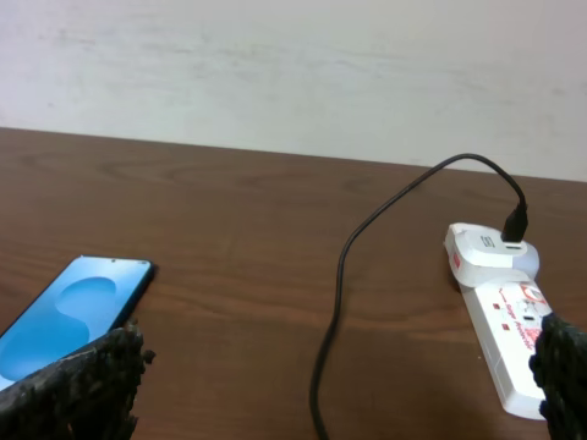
**How far across, left or right, is the phone @ column 83, row 306 from the jaws? (Unit: centimetres)**
left: 19.1

**What is the remaining forward travel for the fingers to reach the phone @ column 83, row 306? (Unit: centimetres)**
17.8

